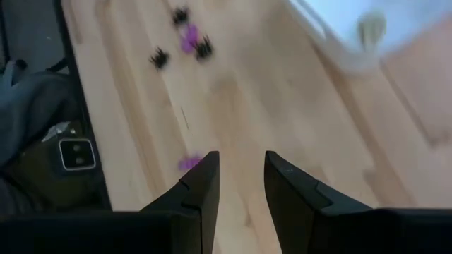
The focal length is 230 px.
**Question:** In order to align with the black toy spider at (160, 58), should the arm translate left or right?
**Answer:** Looks like left.

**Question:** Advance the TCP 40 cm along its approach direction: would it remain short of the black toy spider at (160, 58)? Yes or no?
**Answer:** no

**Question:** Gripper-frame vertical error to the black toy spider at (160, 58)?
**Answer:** The gripper should go 3.2 cm up.

